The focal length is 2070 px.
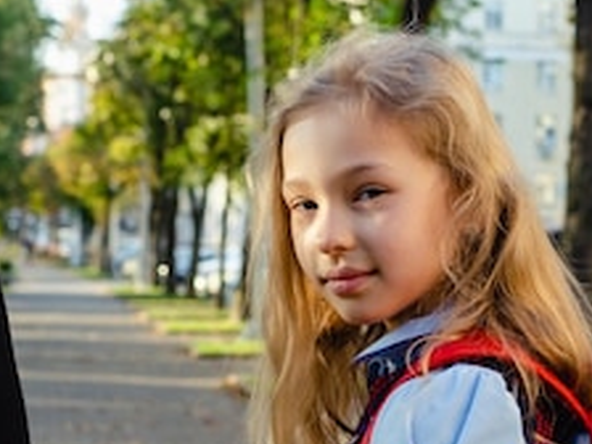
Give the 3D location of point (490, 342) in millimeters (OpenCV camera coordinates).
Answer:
(190, 118, 2022)

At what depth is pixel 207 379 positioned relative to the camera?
76.7 ft

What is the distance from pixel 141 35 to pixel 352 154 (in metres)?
39.0

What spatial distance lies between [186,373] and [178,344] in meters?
6.46

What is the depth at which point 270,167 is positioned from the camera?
89.3 inches

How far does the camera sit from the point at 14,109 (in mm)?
39735

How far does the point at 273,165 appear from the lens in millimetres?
2260

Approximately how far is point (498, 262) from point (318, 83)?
27 cm

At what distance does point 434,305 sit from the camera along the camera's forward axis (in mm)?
2142

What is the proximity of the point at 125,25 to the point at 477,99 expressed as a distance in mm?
40883

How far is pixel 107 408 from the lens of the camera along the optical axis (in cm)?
1909

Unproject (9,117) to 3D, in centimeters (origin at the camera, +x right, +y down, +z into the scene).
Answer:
(-551, -200, 4014)

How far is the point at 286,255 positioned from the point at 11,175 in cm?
4941

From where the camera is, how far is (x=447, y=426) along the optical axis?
189 centimetres

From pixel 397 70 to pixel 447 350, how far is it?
1.04 ft

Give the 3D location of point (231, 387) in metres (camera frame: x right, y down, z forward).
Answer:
(-0.68, 1.73, 21.63)

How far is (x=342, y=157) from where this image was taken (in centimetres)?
211

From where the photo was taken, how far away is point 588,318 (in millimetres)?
2217
